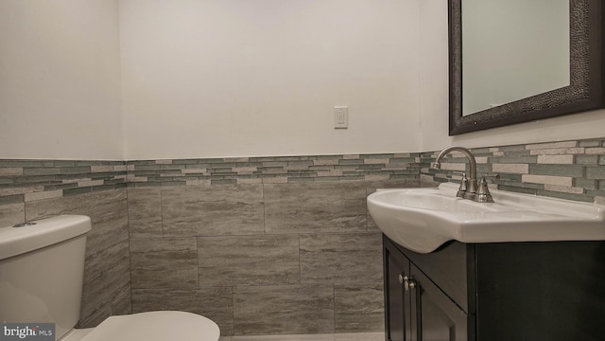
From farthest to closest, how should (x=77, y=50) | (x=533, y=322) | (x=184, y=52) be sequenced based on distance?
(x=184, y=52)
(x=77, y=50)
(x=533, y=322)

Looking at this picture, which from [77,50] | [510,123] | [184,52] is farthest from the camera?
[184,52]

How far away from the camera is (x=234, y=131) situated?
1648mm

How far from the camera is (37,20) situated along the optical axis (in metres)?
1.12

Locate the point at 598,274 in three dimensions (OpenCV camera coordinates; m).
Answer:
(0.63, 0.22, 0.63)

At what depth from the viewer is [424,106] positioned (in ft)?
5.28

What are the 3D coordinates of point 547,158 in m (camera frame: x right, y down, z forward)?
(0.68, -0.03, 0.82)

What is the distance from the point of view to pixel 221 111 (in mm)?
1645

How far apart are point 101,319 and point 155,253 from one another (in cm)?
37

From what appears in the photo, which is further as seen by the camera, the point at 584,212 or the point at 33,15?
the point at 33,15

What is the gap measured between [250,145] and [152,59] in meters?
0.71

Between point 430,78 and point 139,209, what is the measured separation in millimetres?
1723

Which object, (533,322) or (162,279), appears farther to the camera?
(162,279)

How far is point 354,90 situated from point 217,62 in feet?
2.51

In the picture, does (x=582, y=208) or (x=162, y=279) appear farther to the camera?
(x=162, y=279)

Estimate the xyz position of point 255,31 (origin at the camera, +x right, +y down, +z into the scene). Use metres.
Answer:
(-0.25, -0.75, 1.63)

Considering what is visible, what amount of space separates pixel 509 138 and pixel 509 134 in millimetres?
16

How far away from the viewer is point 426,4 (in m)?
1.55

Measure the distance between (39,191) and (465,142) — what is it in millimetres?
1671

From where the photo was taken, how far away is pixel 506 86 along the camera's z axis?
1.00m

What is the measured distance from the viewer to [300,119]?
1.65m

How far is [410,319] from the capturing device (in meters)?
1.02

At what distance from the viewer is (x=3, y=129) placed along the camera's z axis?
0.99 meters
